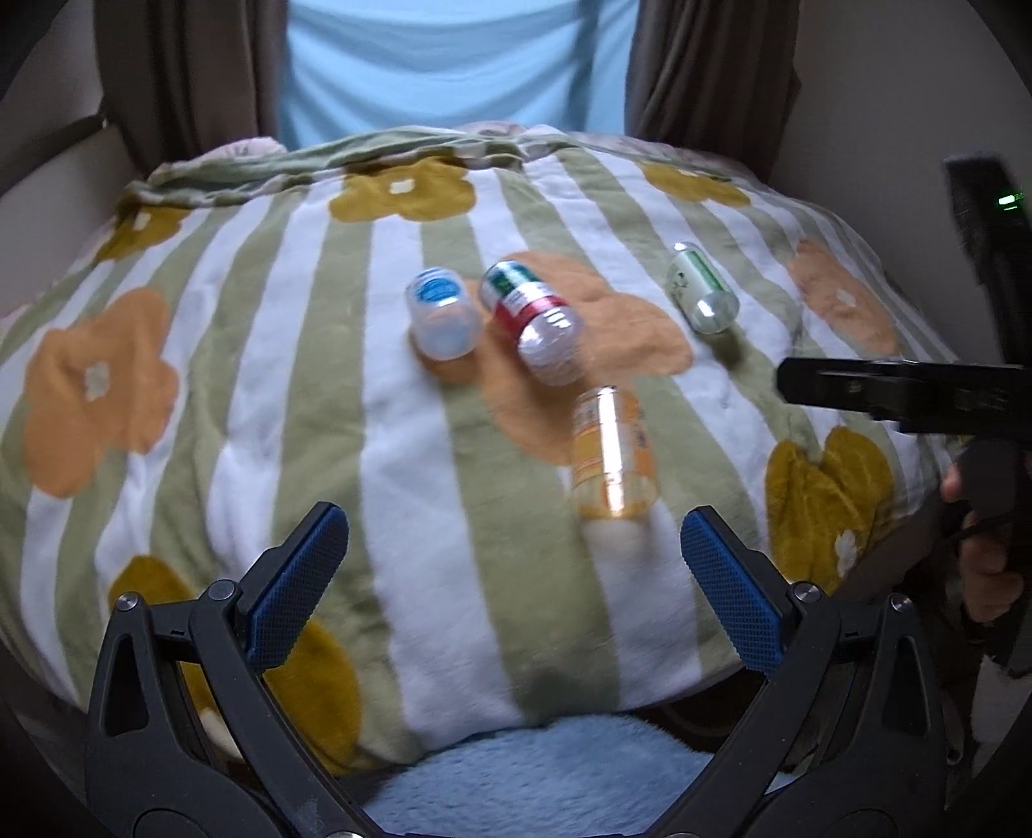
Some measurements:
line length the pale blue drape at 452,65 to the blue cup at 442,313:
104.1 centimetres.
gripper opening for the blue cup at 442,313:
6.1 centimetres.
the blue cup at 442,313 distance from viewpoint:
32.4 centimetres.
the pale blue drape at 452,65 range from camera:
84.9 centimetres.
